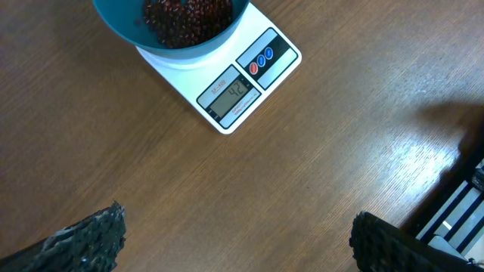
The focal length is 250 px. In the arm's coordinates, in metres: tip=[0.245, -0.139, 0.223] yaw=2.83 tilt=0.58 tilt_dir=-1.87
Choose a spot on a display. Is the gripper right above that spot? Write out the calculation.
Display: at (236, 91)
Spot straight below the gripper: (242, 183)
Offset right in the picture ≈ -0.009 m
Offset up in the picture ≈ 0.120 m
Picture right, in the arm's axes = (cos(yaw), sin(yaw)) = (cos(2.83), sin(2.83)) = (-0.952, 0.307)
Picture up, in the arm's axes = (-sin(yaw), cos(yaw)) = (-0.307, -0.952)
Move = offset right · picture right + offset up · picture up = -0.009 · (-0.952, 0.307) + 0.120 · (-0.307, -0.952) = (-0.028, -0.117) m
Target = tip + move = (0.245, -0.139) + (-0.028, -0.117) = (0.217, -0.256) m
Length of the move = √((-0.028)² + (-0.117)²) = 0.120 m
Lined up (within 0.02 m)? 0.120 ≥ 0.02, so no
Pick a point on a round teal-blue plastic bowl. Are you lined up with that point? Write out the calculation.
Round teal-blue plastic bowl: at (119, 12)
Spot straight below the gripper: (242, 183)
Offset right in the picture ≈ -0.141 m
Offset up in the picture ≈ 0.194 m
Picture right, in the arm's axes = (cos(yaw), sin(yaw)) = (cos(2.83), sin(2.83)) = (-0.952, 0.307)
Picture up, in the arm's axes = (-sin(yaw), cos(yaw)) = (-0.307, -0.952)
Move = offset right · picture right + offset up · picture up = -0.141 · (-0.952, 0.307) + 0.194 · (-0.307, -0.952) = (0.075, -0.228) m
Target = tip + move = (0.245, -0.139) + (0.075, -0.228) = (0.320, -0.367) m
Length of the move = √(0.075² + (-0.228)²) = 0.240 m
Lined up (within 0.02 m)? 0.240 ≥ 0.02, so no
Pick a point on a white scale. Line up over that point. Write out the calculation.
White scale: at (225, 80)
Spot straight below the gripper: (242, 183)
Offset right in the picture ≈ -0.024 m
Offset up in the picture ≈ 0.133 m
Picture right, in the arm's axes = (cos(yaw), sin(yaw)) = (cos(2.83), sin(2.83)) = (-0.952, 0.307)
Picture up, in the arm's axes = (-sin(yaw), cos(yaw)) = (-0.307, -0.952)
Move = offset right · picture right + offset up · picture up = -0.024 · (-0.952, 0.307) + 0.133 · (-0.307, -0.952) = (-0.018, -0.134) m
Target = tip + move = (0.245, -0.139) + (-0.018, -0.134) = (0.227, -0.273) m
Length of the move = √((-0.018)² + (-0.134)²) = 0.135 m
Lined up already (within 0.02 m)? 0.135 ≥ 0.02, so no
